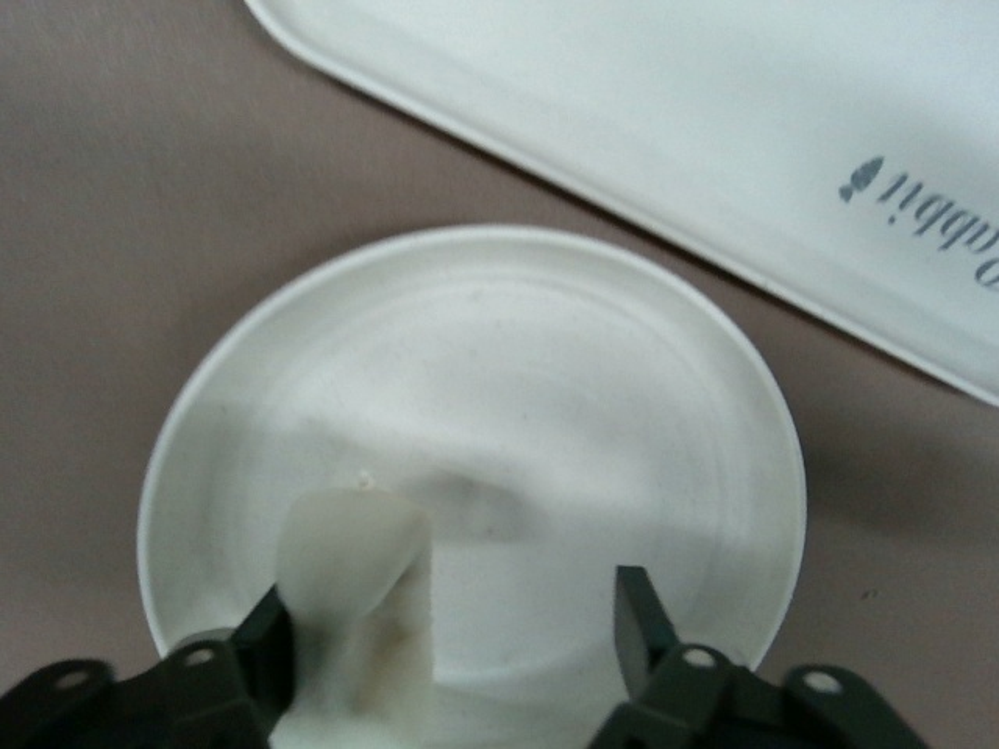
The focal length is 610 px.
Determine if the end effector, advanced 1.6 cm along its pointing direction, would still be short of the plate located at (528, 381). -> Yes.
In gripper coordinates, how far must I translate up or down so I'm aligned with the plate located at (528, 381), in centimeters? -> It's 6.0 cm up.
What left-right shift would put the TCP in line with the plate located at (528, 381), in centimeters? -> 1.8 cm right or so.
